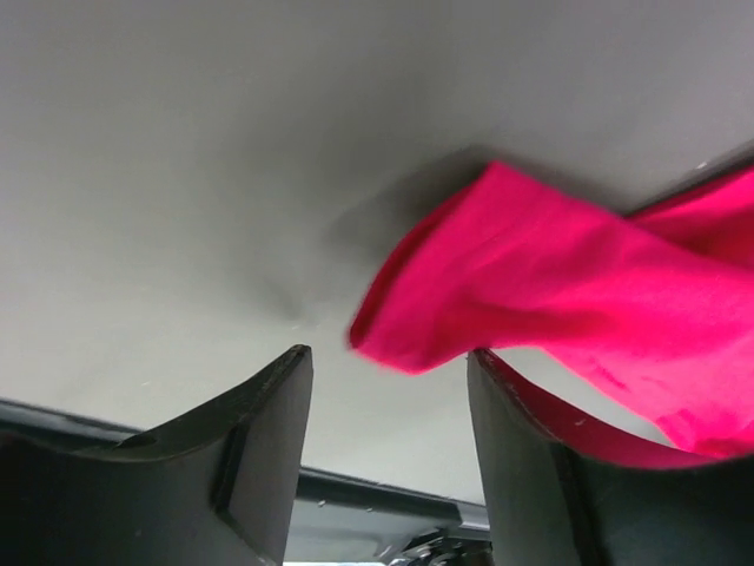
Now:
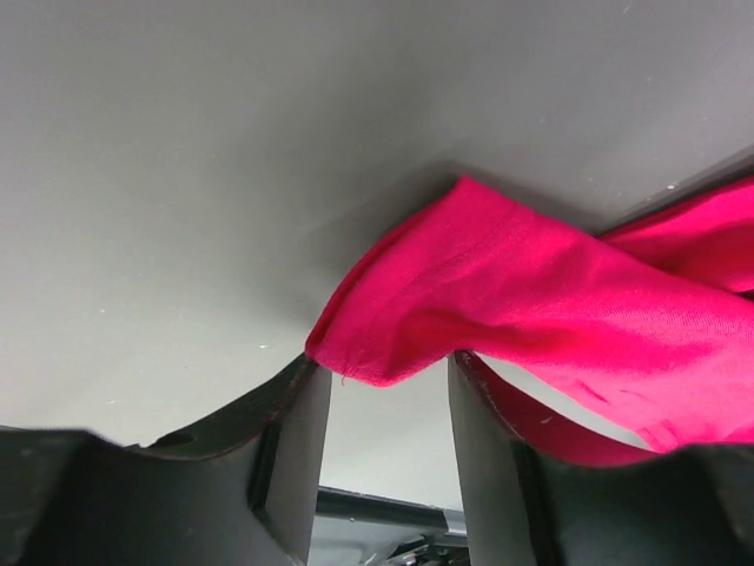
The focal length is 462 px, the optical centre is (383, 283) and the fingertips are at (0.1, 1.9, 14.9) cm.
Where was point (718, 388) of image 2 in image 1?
[737, 375]
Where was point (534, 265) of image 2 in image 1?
[563, 249]
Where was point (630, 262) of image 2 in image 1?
[659, 243]
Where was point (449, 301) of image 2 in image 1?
[482, 287]
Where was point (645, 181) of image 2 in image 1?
[674, 160]
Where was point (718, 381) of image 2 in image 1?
[738, 367]
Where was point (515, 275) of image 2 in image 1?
[545, 259]
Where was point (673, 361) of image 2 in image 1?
[698, 345]
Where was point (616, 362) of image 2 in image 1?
[640, 347]
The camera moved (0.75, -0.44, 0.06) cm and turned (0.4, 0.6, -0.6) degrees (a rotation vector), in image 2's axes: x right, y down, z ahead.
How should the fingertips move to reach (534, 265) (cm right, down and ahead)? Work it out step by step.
Same point in image 1: (563, 249)
Lens distortion: small
With the camera's turn undone = (563, 249) rotated by (-0.4, -0.6, 0.6) degrees = (558, 254)
Parallax in x = 558 - 534 = 24 px
Pixels from centre = 558 - 383 = 175 px
Depth = (focal length * move right - pixels from centre * move ahead) / parallax = (462 * 0.75 - 175 * 0.06) / 24 = (346.5 - 10.5) / 24 = 336 / 24 = 14.0 cm
Right of the camera = (x - centre x) * depth / focal length = (534 - 383) * 14.0 / 462 = 4.6 cm
Down from the camera = (y - centre y) * depth / focal length = (265 - 283) * 14.0 / 462 = -0.5 cm
From the fingertips = (right, down, depth) - fingertips = (4.6, -0.5, 14.0) - (0.1, 1.9, 14.9) = (4.5, -2.4, -0.9) cm
If I closed now, would that point be between the fingertips? no
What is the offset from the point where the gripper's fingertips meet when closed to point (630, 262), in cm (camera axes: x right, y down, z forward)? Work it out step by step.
Same point in image 1: (659, 243)
Lens distortion: small
With the camera's turn undone = (659, 243) rotated by (-0.4, -0.6, 0.6) degrees = (653, 249)
Parallax in x = 653 - 630 = 23 px
Pixels from centre = 653 - 383 = 270 px
Depth = (focal length * move right - pixels from centre * move ahead) / parallax = (462 * 0.75 - 270 * 0.06) / 23 = (346.5 - 16.2) / 23 = 330.3 / 23 = 14.4 cm
Right of the camera ~ 7.9 cm
Down from the camera ~ -0.7 cm
From the fingertips = (right, down, depth) - fingertips = (7.9, -0.7, 14.4) - (0.1, 1.9, 14.9) = (7.8, -2.6, -0.5) cm
If I closed now, would that point be between the fingertips? no
